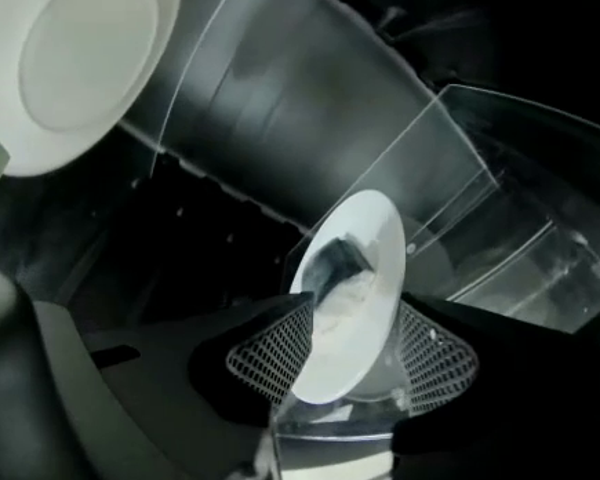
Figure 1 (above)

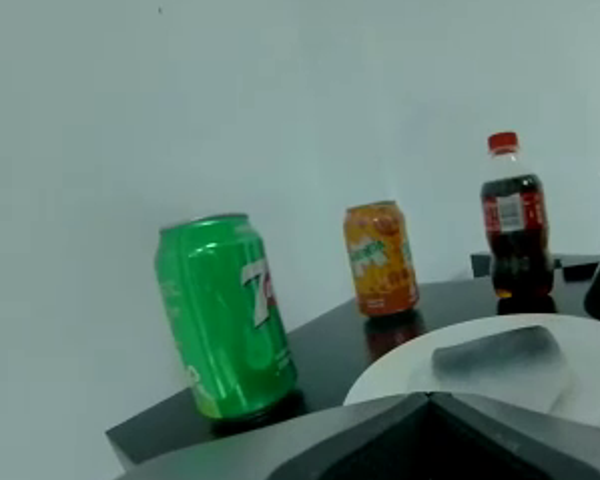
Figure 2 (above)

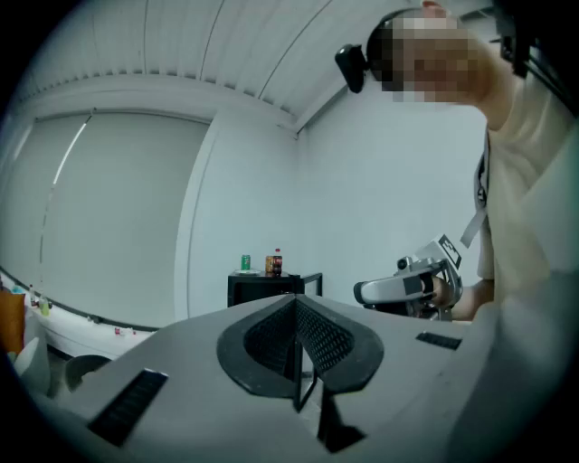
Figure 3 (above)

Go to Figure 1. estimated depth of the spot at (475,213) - 10.0 in
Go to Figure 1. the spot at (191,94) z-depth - 8.5 in
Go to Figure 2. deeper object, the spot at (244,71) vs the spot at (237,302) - the spot at (244,71)
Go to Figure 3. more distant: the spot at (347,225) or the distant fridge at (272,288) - the spot at (347,225)
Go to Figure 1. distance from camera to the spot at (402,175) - 10.3 in
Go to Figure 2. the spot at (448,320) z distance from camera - 9.4 in
